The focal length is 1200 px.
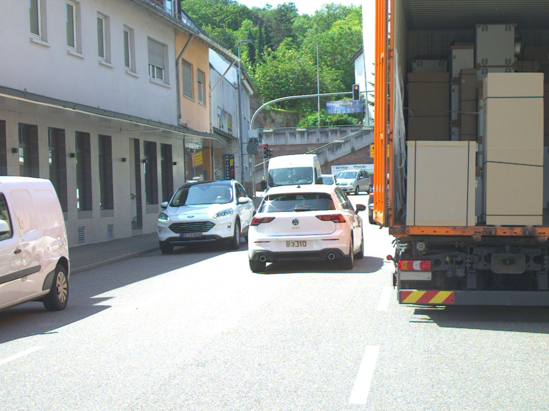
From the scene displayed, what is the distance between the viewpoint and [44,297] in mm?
14887

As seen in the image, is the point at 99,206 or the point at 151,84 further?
the point at 151,84

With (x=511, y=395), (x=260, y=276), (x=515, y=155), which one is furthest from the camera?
(x=260, y=276)

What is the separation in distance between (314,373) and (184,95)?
101 feet

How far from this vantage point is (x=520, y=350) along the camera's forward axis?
11.0 m

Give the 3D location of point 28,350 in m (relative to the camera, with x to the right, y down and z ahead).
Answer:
(-2.41, 1.42, 11.80)

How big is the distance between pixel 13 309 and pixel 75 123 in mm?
15568

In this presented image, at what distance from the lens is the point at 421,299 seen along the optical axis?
42.6 feet

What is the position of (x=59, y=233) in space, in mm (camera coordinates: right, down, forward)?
(-2761, 357, 15447)

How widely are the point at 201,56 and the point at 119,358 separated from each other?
110 feet

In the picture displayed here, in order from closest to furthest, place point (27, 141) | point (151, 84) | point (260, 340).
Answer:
point (260, 340) < point (27, 141) < point (151, 84)

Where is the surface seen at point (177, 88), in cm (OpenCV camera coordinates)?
(-314, -377, 3881)

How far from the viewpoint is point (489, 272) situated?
43.2 feet

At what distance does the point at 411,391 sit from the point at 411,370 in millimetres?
1152

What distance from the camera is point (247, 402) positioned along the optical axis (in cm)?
836

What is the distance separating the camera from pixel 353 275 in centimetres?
1914

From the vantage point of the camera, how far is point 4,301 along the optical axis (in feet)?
43.8

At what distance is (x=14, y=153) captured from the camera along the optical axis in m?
25.4

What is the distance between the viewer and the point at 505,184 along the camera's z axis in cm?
1264

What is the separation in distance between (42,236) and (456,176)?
524 cm

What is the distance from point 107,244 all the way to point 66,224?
46.6ft

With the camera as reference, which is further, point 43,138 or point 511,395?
point 43,138

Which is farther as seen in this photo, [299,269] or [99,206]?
[99,206]
